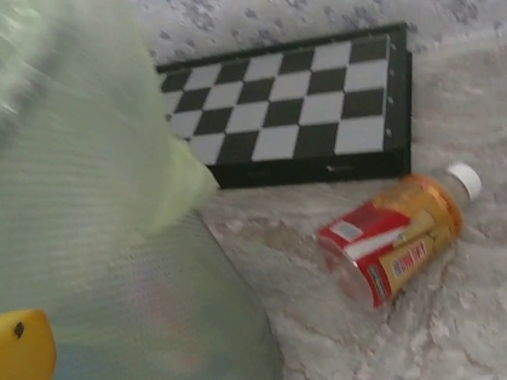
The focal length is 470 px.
Query: To aim straight at the bin located at column 39, row 163, how far up or down in the tool frame should the gripper travel?
Result: 0.5 in up
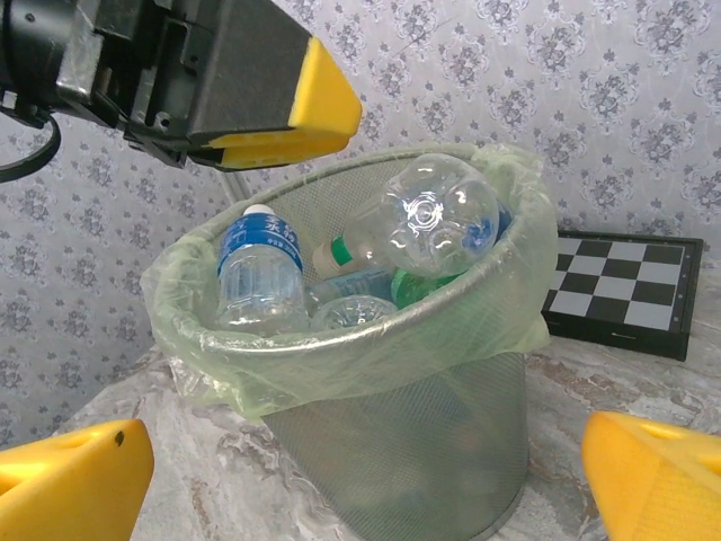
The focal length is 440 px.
Query: To aim straight at the bin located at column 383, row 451, how far up or down in the tool frame should the gripper travel?
1: 6.1 in up
2: 6.1 in down
Result: 2: 6.1 in down
